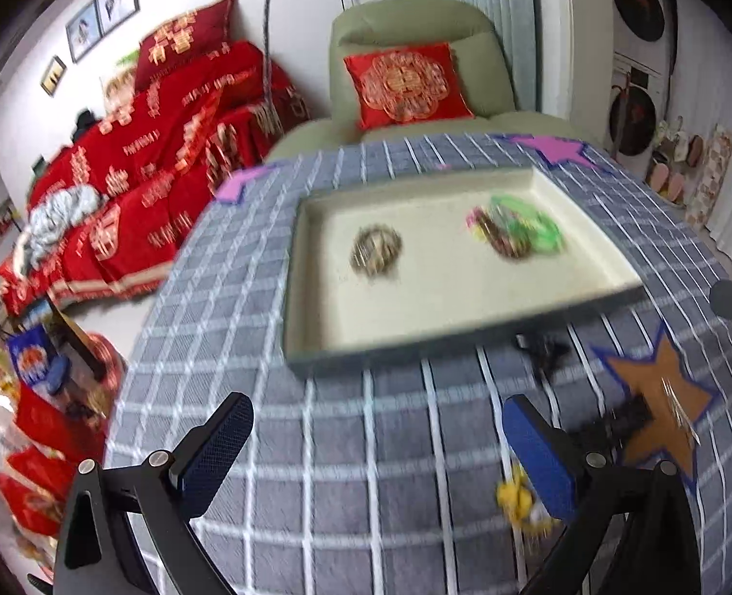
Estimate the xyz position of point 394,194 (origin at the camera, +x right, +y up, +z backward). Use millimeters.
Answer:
(31, 117, -324)

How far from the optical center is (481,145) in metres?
0.44

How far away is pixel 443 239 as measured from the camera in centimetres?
27.4

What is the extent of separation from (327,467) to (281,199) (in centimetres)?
35.2

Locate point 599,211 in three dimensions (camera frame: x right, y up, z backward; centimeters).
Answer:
(29.4, 11.3, -28.2)

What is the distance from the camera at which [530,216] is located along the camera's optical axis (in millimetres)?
263

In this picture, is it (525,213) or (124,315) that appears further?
(124,315)

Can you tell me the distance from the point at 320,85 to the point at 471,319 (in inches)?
66.40

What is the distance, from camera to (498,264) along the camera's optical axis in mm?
241

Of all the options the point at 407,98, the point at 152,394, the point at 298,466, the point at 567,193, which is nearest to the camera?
the point at 298,466

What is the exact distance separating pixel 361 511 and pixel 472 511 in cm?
6.2

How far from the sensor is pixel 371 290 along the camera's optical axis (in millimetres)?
243

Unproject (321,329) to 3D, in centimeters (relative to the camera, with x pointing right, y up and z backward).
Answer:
(-3.4, -2.5, -22.5)

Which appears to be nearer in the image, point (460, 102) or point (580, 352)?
point (580, 352)

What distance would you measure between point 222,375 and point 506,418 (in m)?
0.20

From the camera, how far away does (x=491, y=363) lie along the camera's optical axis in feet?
0.60

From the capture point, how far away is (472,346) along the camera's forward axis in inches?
7.37

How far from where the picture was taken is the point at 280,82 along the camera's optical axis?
1.20m

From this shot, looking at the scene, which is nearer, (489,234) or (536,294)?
(536,294)

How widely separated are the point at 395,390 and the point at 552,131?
900 mm

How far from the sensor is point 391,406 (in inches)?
6.97

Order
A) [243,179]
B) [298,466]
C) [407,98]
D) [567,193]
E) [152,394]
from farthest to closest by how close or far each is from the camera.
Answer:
[407,98], [243,179], [567,193], [152,394], [298,466]

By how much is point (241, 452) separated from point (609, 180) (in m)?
0.60
